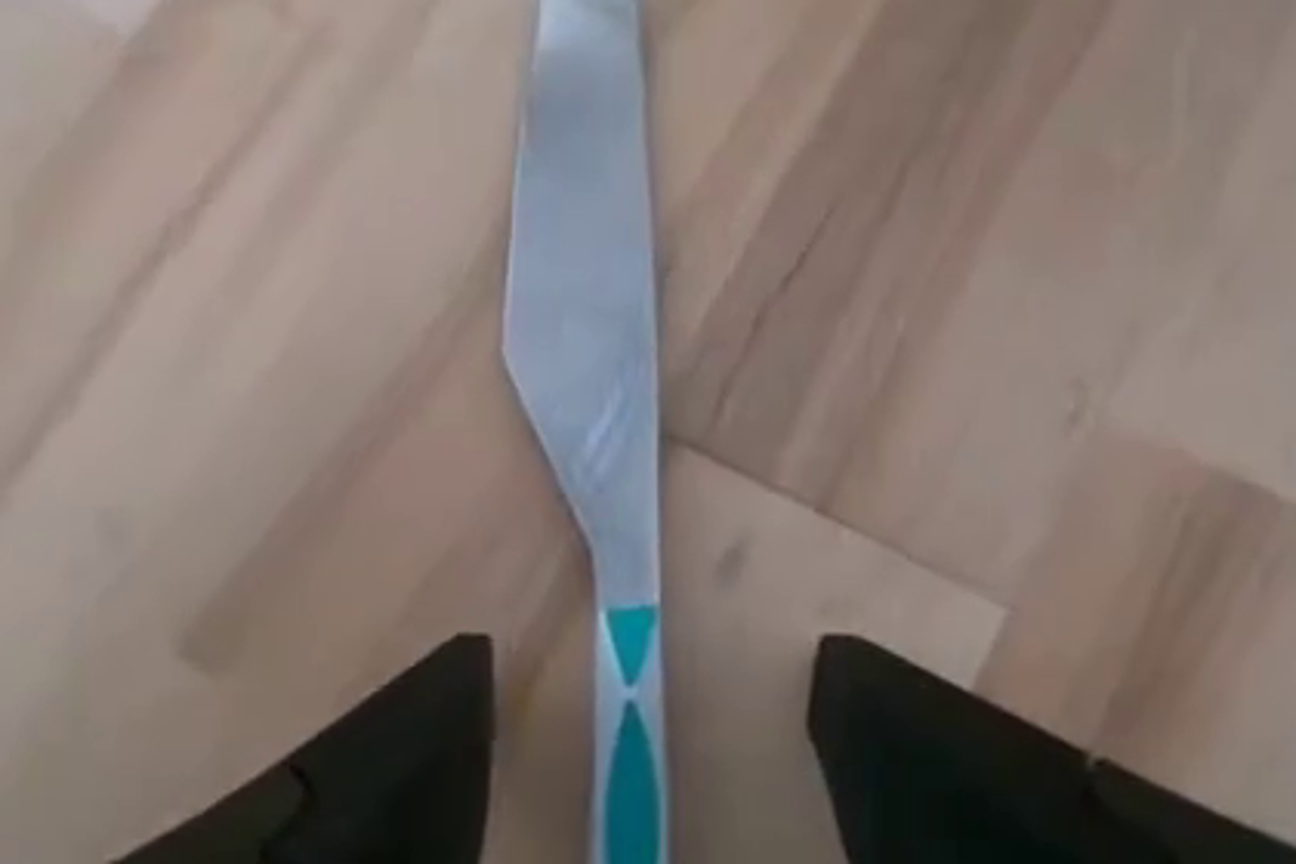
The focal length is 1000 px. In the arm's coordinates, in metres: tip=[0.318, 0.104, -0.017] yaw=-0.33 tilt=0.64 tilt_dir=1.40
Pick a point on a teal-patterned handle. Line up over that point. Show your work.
Teal-patterned handle: pixel (627, 831)
Going straight down, the gripper lands at: (662, 688)
Gap right in the image ≈ -0.003 m
Gap up in the image ≈ -0.015 m
Image right, in the arm's axes = (cos(yaw), sin(yaw)) = (cos(-0.33), sin(-0.33)) = (0.946, -0.324)
Image up, in the arm's axes = (-sin(yaw), cos(yaw)) = (0.324, 0.946)
Move = gap right × image right + gap up × image up = -0.003 × (0.946, -0.324) + (-0.015) × (0.324, 0.946) = (-0.008, -0.013) m
New position = tip + move = (0.318, 0.104) + (-0.008, -0.013) = (0.310, 0.091) m
Distance to move = √((-0.008)² + (-0.013)²) = 0.015 m
Already lined up (within 0.02 m)? 0.015 < 0.02, so yes
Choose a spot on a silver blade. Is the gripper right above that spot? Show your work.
Silver blade: pixel (584, 291)
Going straight down, the gripper lands at: (662, 688)
Gap right in the image ≈ -0.007 m
Gap up in the image ≈ 0.042 m
Image right, in the arm's axes = (cos(yaw), sin(yaw)) = (cos(-0.33), sin(-0.33)) = (0.946, -0.324)
Image up, in the arm's axes = (-sin(yaw), cos(yaw)) = (0.324, 0.946)
Move = gap right × image right + gap up × image up = -0.007 × (0.946, -0.324) + 0.042 × (0.324, 0.946) = (0.007, 0.042) m
New position = tip + move = (0.318, 0.104) + (0.007, 0.042) = (0.325, 0.146) m
Distance to move = √(0.007² + 0.042²) = 0.043 m
Lined up (within 0.02 m)? 0.043 ≥ 0.02, so no
